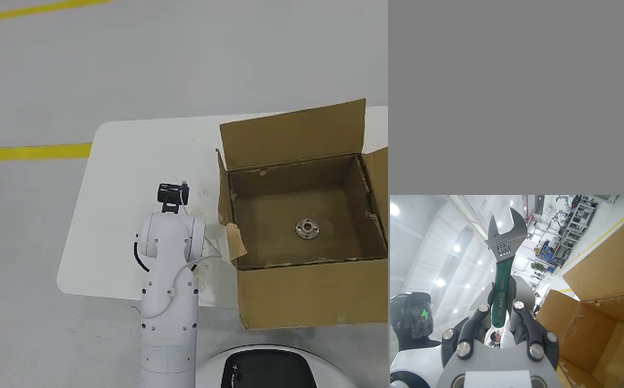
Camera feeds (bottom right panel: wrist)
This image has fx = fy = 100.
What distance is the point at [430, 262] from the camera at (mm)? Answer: about 2612 mm
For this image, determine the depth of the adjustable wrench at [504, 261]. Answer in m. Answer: about 0.115 m
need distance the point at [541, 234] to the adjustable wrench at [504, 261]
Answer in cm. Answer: about 658.5 cm
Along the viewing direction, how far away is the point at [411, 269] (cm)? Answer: about 228.2 cm
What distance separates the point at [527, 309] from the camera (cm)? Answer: about 8.7 cm
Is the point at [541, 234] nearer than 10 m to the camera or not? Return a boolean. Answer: true
